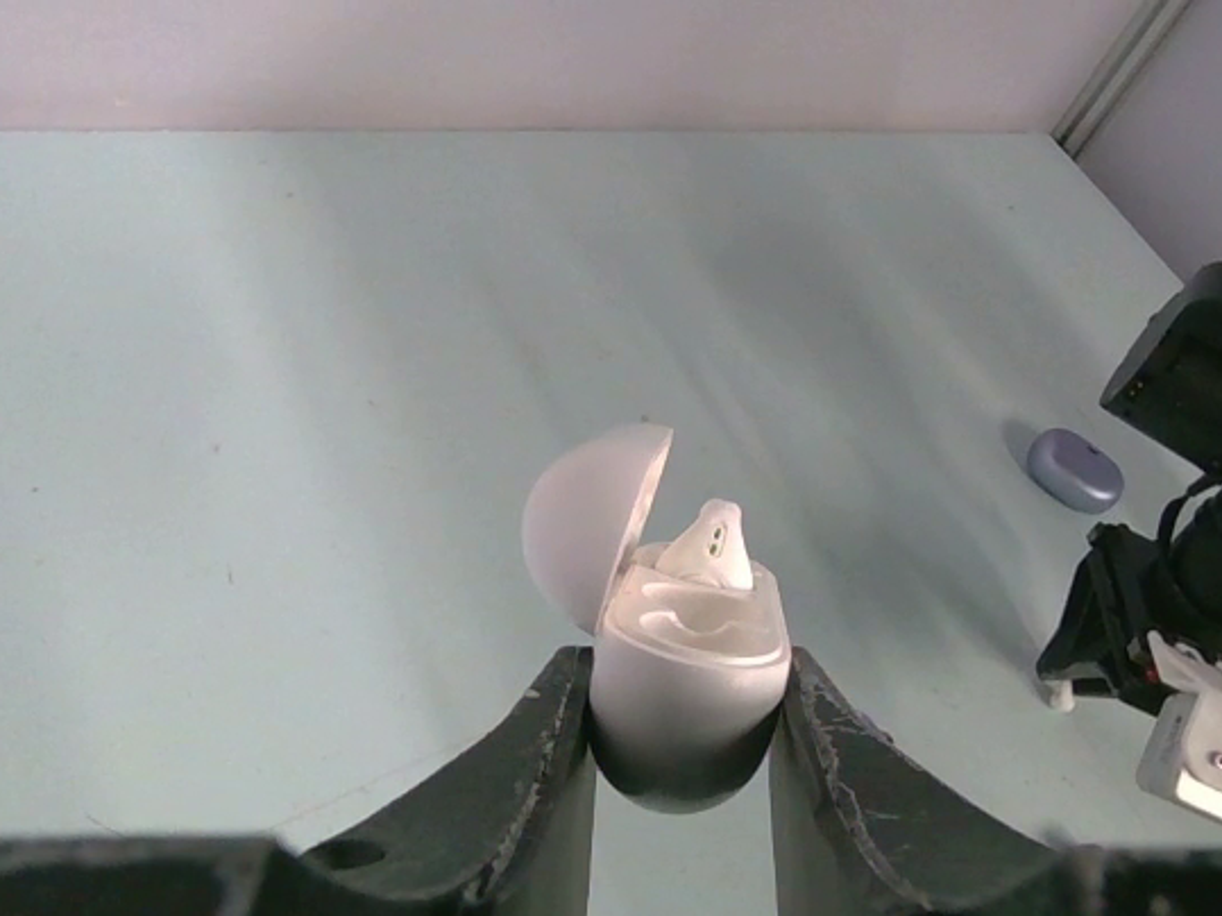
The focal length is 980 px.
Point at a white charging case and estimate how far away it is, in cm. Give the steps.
Pixel: (692, 635)
Opposite edges: (601, 439), (721, 762)
Span in the image = sqrt((721 - 601)^2 + (762 - 439)^2) = 345 px
Real span ≈ 4.3 cm
Depth = focal length * real span / span in the image = 980 * 4.3 / 345 = 12.2 cm
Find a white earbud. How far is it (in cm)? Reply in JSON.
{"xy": [706, 556], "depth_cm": 12.3}
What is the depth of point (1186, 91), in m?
0.877
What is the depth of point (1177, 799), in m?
0.363
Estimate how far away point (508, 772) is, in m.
0.094
